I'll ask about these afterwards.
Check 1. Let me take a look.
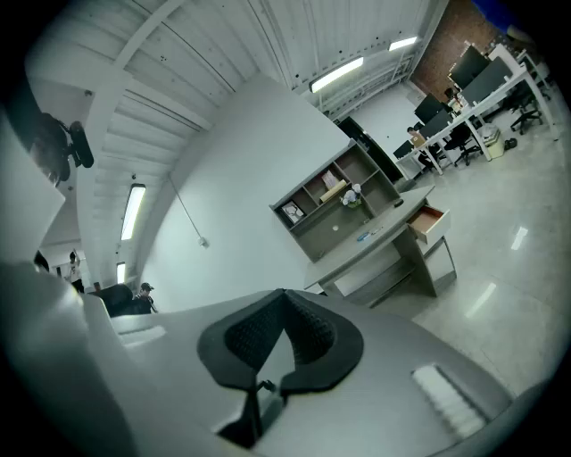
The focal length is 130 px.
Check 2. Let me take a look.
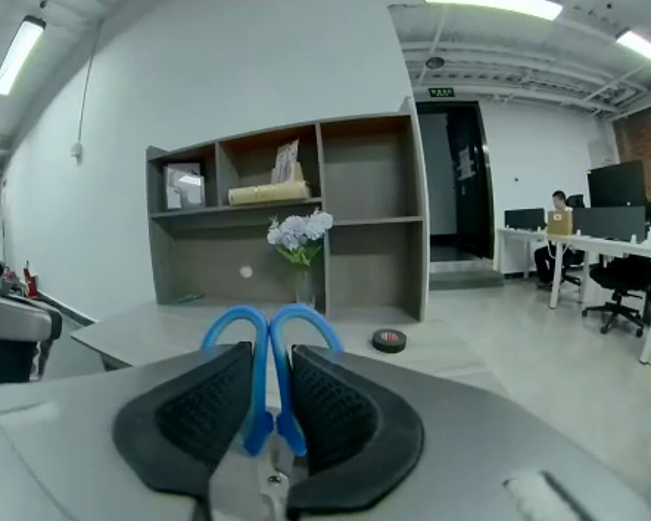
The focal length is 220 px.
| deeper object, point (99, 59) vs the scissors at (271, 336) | point (99, 59) |
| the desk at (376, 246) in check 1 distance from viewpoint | 0.65m |
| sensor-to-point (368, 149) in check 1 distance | 3.27m |
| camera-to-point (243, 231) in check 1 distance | 1.39m |
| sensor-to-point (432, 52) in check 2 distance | 1.75m |
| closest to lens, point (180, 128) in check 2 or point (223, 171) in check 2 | point (223, 171) in check 2 |
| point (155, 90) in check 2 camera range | 0.69m |
